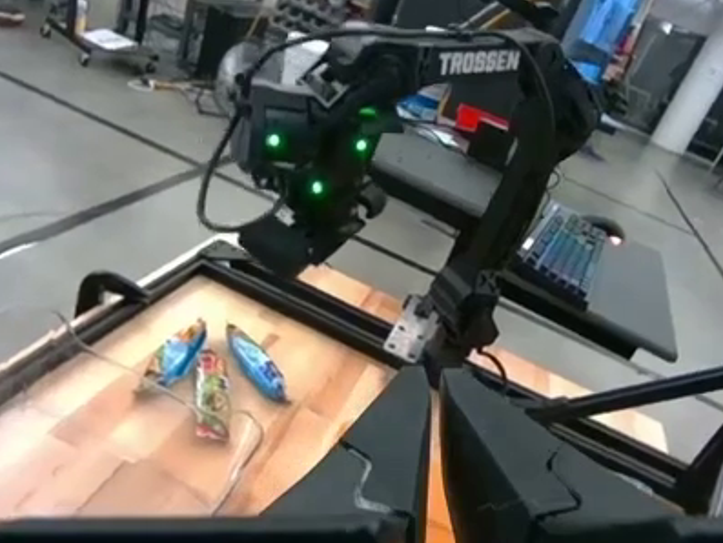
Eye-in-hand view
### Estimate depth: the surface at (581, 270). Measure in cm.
The distance from the camera to the surface at (581, 270) is 108 centimeters.

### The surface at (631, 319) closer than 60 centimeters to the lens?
No

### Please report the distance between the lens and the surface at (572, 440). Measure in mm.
In camera coordinates, the surface at (572, 440) has a depth of 759 millimeters.

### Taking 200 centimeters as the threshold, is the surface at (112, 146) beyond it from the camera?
Yes

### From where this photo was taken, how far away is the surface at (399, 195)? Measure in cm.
The surface at (399, 195) appears at a camera distance of 109 centimeters.

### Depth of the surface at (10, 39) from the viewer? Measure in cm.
The surface at (10, 39) has a depth from the camera of 400 centimeters.

